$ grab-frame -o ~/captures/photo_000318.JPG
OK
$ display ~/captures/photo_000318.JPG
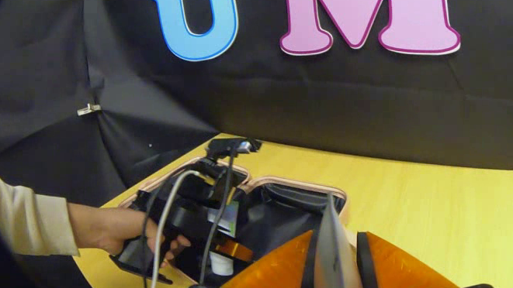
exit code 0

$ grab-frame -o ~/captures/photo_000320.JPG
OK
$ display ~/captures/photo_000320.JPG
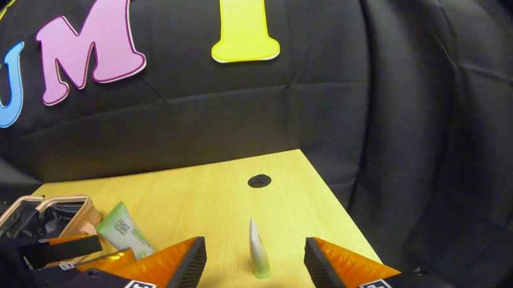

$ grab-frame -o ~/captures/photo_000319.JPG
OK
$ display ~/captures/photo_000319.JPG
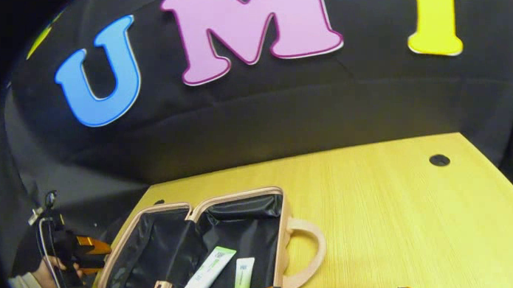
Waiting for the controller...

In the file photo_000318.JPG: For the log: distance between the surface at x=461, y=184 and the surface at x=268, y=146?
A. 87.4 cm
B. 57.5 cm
B
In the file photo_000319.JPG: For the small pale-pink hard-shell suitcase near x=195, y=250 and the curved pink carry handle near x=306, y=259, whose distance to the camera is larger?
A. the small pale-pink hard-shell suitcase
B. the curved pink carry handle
A
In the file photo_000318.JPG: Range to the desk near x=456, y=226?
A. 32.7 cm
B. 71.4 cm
A
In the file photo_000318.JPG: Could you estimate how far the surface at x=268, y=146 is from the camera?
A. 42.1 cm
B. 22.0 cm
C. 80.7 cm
C
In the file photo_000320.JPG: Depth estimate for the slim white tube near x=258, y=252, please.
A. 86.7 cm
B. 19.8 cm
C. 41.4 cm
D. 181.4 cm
B
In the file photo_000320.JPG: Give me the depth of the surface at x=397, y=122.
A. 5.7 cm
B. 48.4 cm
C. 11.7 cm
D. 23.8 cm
B
